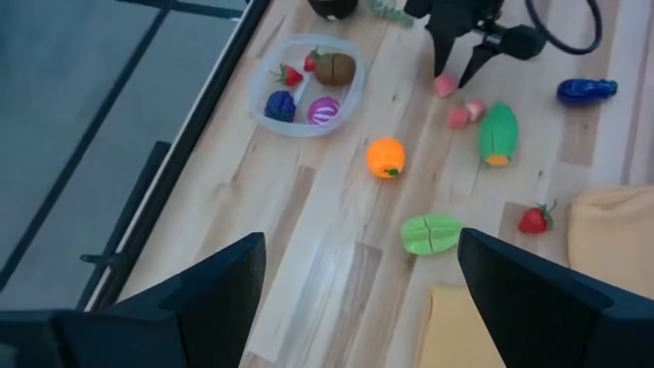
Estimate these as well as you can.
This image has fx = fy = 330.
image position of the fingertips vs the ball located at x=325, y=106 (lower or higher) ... lower
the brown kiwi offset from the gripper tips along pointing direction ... 44 centimetres
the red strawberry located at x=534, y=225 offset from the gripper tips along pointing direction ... 26 centimetres
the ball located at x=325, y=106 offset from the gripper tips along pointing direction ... 39 centimetres
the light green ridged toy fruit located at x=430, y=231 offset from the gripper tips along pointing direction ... 27 centimetres
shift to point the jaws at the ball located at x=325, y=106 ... 2 centimetres to the left / 0 centimetres up
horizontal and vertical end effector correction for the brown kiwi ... 0 centimetres to the left / 5 centimetres up
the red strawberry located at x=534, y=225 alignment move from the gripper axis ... 24 centimetres to the right / 12 centimetres down
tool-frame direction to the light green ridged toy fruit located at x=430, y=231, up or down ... down
